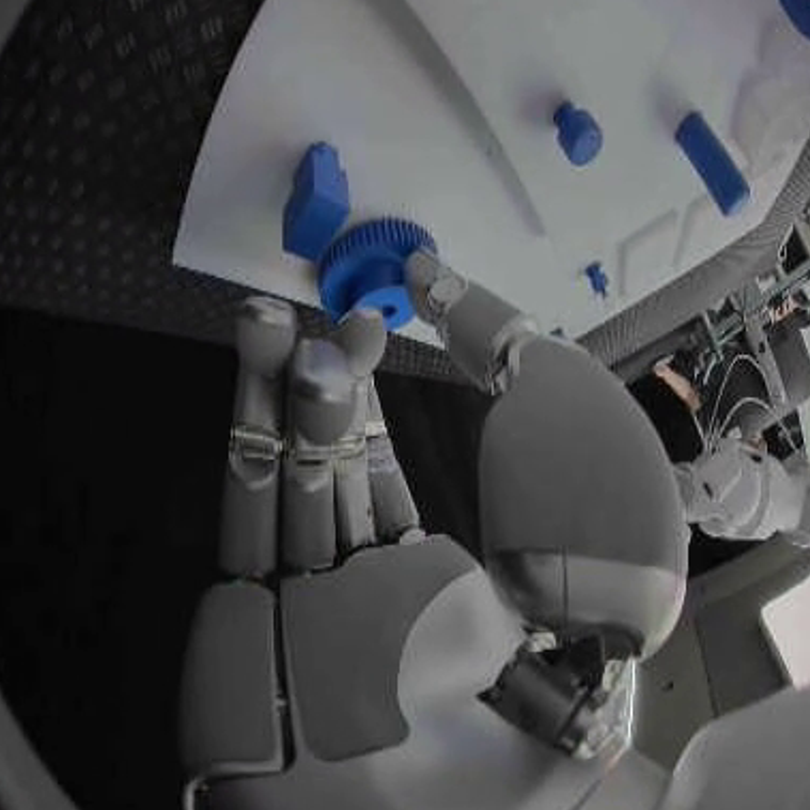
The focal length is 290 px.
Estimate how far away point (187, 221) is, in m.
0.08
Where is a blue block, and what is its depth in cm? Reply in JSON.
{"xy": [317, 204], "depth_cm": 6.7}
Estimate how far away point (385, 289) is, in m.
0.12
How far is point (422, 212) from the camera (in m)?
0.12
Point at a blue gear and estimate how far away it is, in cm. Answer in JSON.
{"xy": [364, 266], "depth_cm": 11.7}
